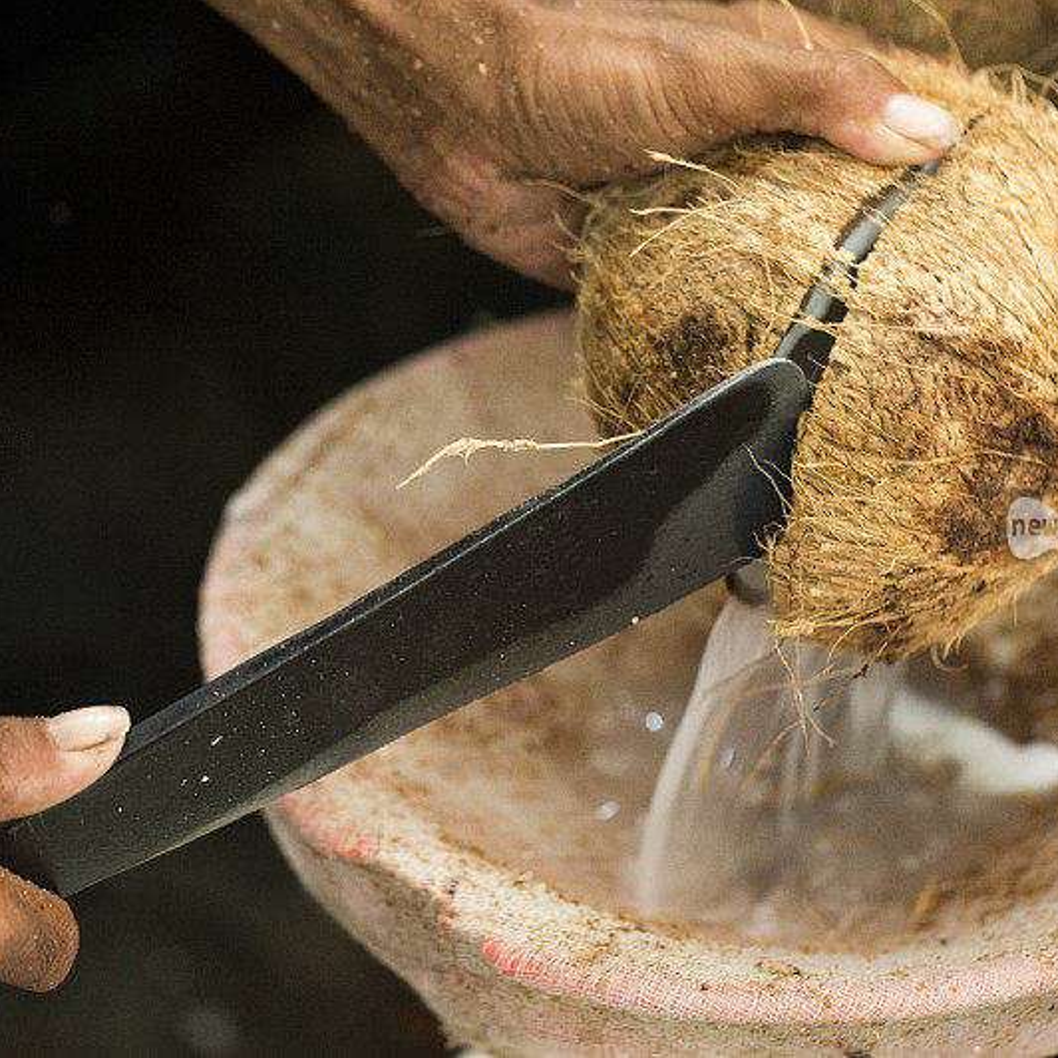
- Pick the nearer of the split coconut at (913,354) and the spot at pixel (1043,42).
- The split coconut at (913,354)
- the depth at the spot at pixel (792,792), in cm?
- About 62.1 cm
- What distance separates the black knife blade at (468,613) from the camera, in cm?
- About 47.9 cm
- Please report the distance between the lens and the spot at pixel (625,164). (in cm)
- About 52.9 cm
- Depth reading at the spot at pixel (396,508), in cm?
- About 64.3 cm
